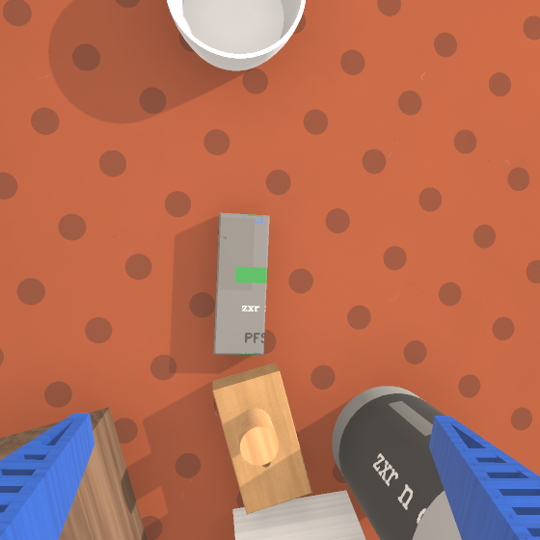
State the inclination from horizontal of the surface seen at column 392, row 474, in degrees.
90
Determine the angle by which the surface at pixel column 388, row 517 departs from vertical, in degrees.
0
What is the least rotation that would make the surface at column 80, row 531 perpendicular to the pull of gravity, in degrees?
0
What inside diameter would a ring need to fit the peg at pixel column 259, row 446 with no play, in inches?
0.7
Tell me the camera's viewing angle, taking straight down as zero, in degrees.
7
